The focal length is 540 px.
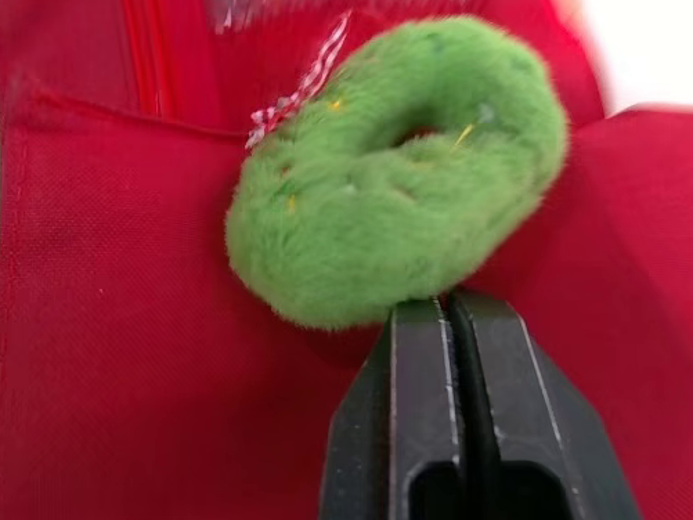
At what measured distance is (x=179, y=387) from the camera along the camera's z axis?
92mm

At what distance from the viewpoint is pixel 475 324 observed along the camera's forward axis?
0.074 metres

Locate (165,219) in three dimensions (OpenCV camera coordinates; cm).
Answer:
(-3.5, -0.8, 10.7)

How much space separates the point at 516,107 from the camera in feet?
0.309

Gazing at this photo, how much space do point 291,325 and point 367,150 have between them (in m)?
0.035

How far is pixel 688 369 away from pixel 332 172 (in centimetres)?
7.0

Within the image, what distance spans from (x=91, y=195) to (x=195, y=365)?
39 millimetres

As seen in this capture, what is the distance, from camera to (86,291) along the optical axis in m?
0.099

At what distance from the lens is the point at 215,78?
130 millimetres

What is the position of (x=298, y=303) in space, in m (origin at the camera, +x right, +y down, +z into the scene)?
(-0.008, 0.007, 0.089)

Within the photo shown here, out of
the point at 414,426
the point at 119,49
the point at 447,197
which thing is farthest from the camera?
the point at 119,49

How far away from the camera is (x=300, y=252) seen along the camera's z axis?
0.284 ft

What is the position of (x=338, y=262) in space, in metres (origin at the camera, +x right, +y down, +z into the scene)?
(-0.001, 0.000, 0.085)

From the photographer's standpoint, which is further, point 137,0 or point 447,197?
point 137,0

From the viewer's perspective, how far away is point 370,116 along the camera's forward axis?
10.0 cm

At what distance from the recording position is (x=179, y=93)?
0.128 meters

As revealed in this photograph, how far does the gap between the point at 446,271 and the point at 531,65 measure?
4.4 cm

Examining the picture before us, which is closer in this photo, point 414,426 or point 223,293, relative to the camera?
point 414,426

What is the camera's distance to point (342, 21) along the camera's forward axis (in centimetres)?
13.1

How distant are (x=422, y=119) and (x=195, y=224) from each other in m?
0.048

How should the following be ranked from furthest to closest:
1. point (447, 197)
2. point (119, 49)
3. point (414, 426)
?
1. point (119, 49)
2. point (447, 197)
3. point (414, 426)

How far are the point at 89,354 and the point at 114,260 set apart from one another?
0.058ft

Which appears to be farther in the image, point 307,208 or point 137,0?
point 137,0
